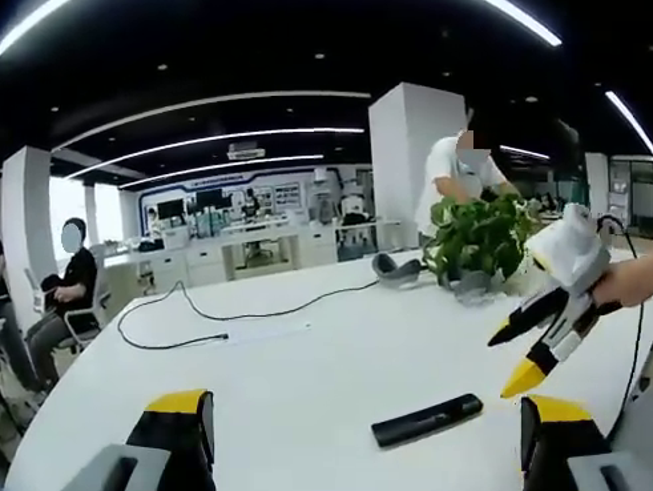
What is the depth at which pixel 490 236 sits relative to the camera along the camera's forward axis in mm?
672

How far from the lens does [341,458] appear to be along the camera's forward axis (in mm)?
260

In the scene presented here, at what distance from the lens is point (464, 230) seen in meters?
0.716

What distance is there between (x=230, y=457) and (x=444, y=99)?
3.838 m

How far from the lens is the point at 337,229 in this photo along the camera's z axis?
2981 mm

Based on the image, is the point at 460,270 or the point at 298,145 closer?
the point at 460,270

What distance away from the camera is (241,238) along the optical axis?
2736mm

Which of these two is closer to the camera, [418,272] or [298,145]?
[418,272]

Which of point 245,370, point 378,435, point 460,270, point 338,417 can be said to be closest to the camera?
point 378,435

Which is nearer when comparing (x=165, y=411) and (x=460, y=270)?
(x=165, y=411)

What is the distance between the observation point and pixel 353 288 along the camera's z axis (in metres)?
0.903

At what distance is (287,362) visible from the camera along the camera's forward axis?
0.495m

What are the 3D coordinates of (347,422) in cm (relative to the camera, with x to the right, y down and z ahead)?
(2.1, 23.6, 32.2)

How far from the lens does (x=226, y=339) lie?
1.999ft

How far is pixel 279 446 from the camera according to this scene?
0.288m

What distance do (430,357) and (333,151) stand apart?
4823 millimetres

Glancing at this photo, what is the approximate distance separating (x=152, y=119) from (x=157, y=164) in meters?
1.616

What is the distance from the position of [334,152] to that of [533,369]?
5.011m

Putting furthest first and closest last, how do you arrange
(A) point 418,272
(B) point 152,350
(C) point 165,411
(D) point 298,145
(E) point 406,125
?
1. (D) point 298,145
2. (E) point 406,125
3. (A) point 418,272
4. (B) point 152,350
5. (C) point 165,411

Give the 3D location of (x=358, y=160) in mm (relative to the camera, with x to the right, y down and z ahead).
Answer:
(541, -1529, 4859)

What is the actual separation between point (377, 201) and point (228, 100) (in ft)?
8.048

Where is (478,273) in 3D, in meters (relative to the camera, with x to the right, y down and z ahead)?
(0.379, 0.069, 0.631)

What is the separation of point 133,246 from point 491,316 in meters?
3.639
